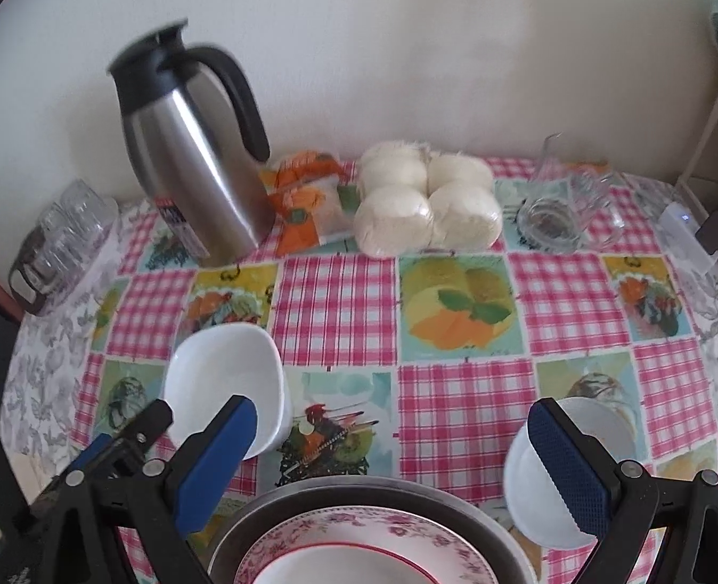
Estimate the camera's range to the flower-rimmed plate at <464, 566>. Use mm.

Relative to the camera, the flower-rimmed plate at <464, 566> sits at a depth of 152 millimetres.

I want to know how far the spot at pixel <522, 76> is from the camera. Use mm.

The spot at pixel <522, 76> is at a depth of 337 millimetres.

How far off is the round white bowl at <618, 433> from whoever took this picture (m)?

From where the picture was taken, the round white bowl at <618, 433> is about 0.171 metres away.

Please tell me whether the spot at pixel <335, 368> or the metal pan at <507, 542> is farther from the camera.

In terms of distance to the camera, between the spot at pixel <335, 368> and the metal pan at <507, 542> the larger belongs to the spot at pixel <335, 368>.

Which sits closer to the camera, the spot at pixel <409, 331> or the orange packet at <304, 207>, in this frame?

Weighing the spot at pixel <409, 331> against the orange packet at <304, 207> for camera distance, the nearer is the spot at pixel <409, 331>.

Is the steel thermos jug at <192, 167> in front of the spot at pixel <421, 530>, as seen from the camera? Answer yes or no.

no

